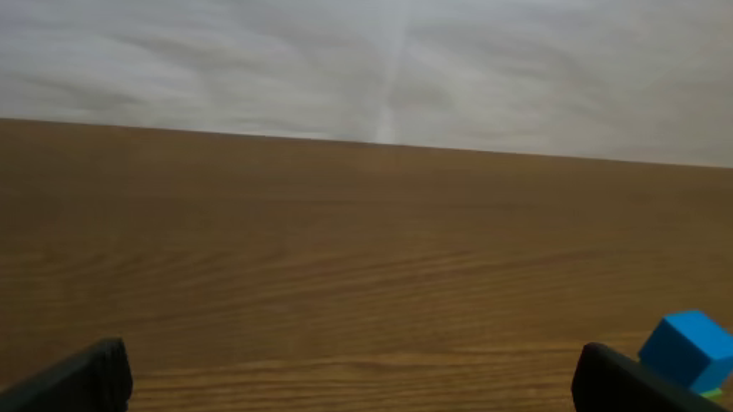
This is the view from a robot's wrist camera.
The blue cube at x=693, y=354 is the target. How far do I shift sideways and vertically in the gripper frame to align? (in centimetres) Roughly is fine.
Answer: 20 cm to the right and 13 cm down
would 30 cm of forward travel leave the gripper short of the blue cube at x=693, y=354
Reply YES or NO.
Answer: NO
